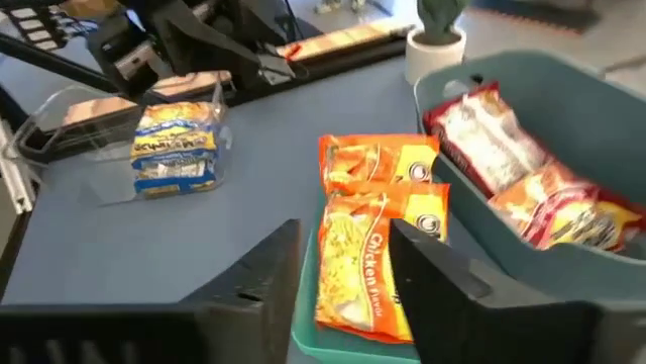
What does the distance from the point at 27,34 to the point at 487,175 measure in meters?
1.766

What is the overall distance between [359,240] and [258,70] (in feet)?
0.563

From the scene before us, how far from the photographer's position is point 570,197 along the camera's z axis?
1.041ft

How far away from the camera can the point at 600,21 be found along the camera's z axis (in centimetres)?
260.2

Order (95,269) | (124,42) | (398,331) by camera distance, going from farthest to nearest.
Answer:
(95,269) > (398,331) > (124,42)

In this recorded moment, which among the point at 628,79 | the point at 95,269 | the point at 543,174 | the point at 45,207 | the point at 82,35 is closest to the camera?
the point at 543,174

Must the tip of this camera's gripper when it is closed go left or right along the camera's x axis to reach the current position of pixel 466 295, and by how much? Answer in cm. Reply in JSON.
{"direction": "right", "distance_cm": 1.7}

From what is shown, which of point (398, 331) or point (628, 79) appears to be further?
point (628, 79)

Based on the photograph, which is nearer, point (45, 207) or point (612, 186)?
point (612, 186)

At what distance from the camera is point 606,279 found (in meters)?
0.232

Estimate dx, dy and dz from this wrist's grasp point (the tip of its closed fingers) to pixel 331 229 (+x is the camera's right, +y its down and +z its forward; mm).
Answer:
(1, 28, 207)

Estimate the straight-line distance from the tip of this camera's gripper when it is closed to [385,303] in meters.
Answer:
0.200

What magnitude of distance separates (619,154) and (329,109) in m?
0.382

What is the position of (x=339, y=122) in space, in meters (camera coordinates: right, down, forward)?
(0.032, -0.093, 0.532)

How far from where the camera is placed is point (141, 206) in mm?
451

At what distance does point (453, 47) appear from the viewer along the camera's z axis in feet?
1.711

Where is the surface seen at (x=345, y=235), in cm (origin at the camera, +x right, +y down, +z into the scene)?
(2.5, 5.2, 31.1)

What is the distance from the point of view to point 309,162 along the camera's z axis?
47.6 centimetres

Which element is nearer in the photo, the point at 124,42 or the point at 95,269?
the point at 124,42

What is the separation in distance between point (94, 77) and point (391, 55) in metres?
0.522

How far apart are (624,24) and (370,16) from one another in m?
1.960

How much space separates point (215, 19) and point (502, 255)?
1.128ft

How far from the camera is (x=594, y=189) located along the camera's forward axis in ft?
1.071

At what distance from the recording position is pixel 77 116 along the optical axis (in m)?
0.587

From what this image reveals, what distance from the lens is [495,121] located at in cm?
40.4

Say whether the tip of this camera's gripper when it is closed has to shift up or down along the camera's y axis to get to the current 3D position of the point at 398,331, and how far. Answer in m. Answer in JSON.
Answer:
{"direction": "down", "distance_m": 0.106}

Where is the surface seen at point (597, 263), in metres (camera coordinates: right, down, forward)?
(0.189, 0.057, 0.221)
